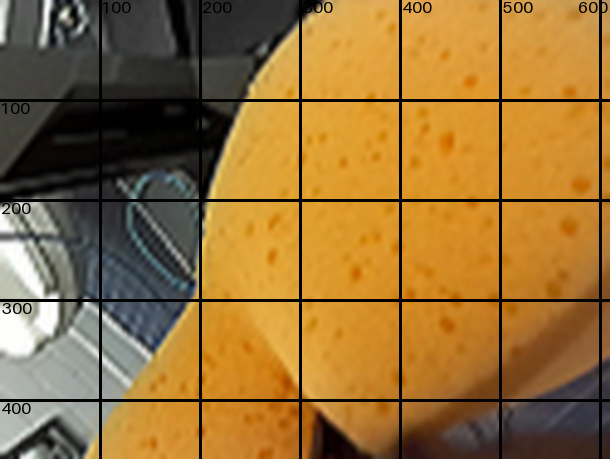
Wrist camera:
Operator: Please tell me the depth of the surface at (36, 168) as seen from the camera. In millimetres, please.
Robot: Somewhere near 228mm.
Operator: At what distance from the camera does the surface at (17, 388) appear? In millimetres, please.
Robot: The depth is 1108mm.
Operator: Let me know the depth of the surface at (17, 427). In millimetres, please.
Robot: The camera is 1046mm from the surface at (17, 427).
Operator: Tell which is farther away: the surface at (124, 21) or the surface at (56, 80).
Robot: The surface at (124, 21), by depth.
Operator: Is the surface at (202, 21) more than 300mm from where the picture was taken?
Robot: Yes.
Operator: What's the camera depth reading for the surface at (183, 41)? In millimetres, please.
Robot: 565mm from the camera.
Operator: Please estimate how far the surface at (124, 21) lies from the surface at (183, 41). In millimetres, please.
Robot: Roughly 103mm.
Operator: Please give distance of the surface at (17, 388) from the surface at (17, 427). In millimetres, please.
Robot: About 107mm.
